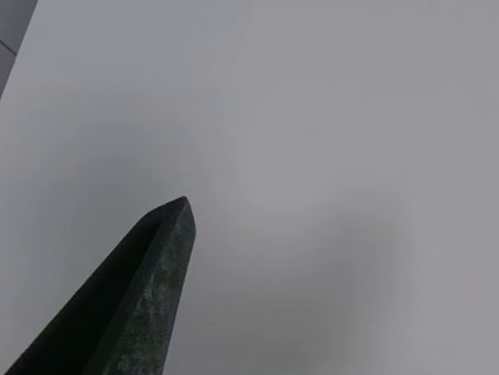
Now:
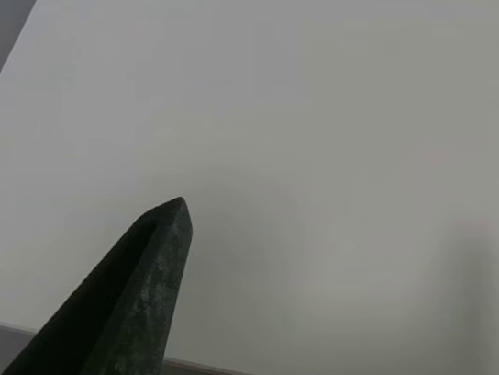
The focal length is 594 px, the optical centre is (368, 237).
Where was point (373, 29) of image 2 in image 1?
[310, 162]
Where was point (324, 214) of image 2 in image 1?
[270, 339]
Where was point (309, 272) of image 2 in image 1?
out of view
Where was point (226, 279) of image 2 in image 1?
out of view
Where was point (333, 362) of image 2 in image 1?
out of view
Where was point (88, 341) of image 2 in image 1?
on the gripper
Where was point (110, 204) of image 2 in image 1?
hidden
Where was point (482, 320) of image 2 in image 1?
out of view
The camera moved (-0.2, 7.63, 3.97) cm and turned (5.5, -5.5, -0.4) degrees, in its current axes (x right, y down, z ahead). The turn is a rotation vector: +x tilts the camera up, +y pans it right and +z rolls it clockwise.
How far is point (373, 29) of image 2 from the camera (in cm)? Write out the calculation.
In image 1: (310, 162)
Lens distortion: small
Without the rotation = (310, 162) rotated by (-5.5, 5.5, 0.4) degrees = (368, 219)
Disparity in y = 219 - 29 = 190 px
Pixels from centre = 219 - 237 = -18 px
Depth = (focal length * move down - pixels from centre * move ahead) / disparity = (594 * 7.63 - (-18) * 3.97) / 190 = (4532.22 - (-71.46)) / 190 = 4603.68 / 190 = 24.2 cm
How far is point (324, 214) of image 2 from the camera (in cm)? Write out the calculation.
In image 1: (270, 339)
Lens distortion: small
Without the rotation = (270, 339) rotated by (-5.5, 5.5, 0.4) degrees = (326, 397)
Disparity in y = 397 - 214 = 183 px
Pixels from centre = 397 - 237 = 160 px
Depth = (focal length * move down - pixels from centre * move ahead) / disparity = (594 * 7.63 - 160 * 3.97) / 183 = (4532.22 - 635.2) / 183 = 3897.02 / 183 = 21.3 cm
